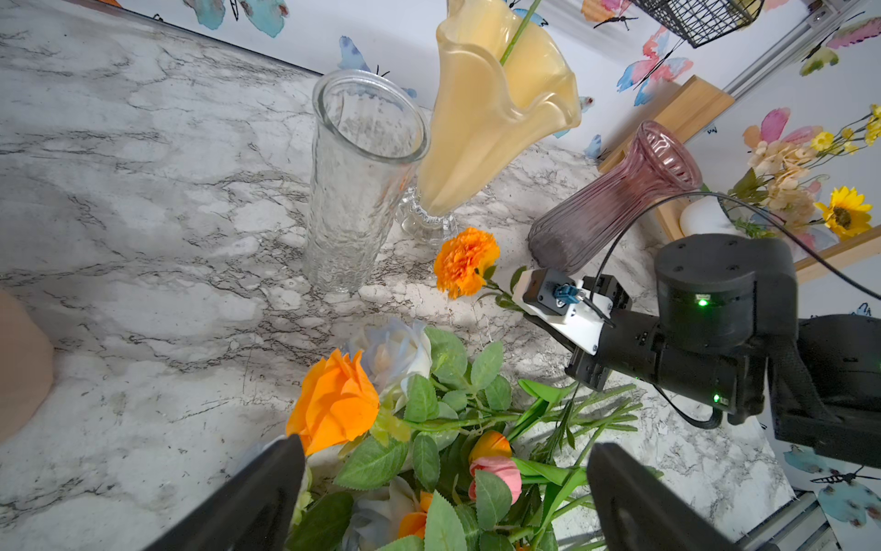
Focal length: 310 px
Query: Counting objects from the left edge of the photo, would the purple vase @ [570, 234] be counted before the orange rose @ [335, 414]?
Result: No.
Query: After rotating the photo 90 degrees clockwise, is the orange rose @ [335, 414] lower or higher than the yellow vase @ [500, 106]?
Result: Higher.
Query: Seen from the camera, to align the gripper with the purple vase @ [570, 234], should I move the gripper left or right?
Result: Right.
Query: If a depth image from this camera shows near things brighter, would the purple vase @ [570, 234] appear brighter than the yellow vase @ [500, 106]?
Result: No.
